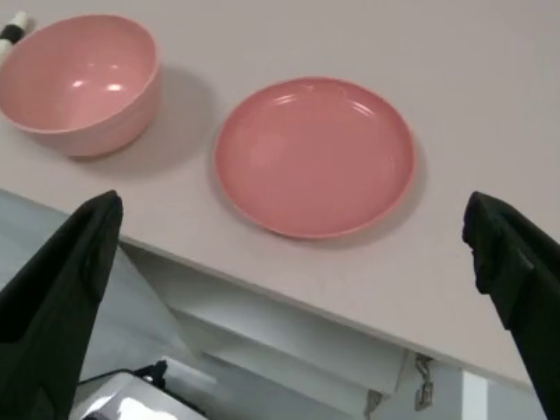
What distance separates the point at (120, 352) from the camera?
=> 111.4 cm.
Is it the point at (550, 127) or the point at (223, 295) that's closer to the camera?
=> The point at (550, 127).
Answer this for the image: the point at (185, 54) closer to the camera than the point at (330, 392)? Answer yes or no.
=> Yes.
Report the depth value at the point at (196, 116).
=> 44.7 cm.
Could you tell me how far apart the point at (185, 54) and the point at (223, 295) really are?
=> 38.5 cm.
Estimate the distance from the camera to the point at (252, 210).
=> 38.1 cm.
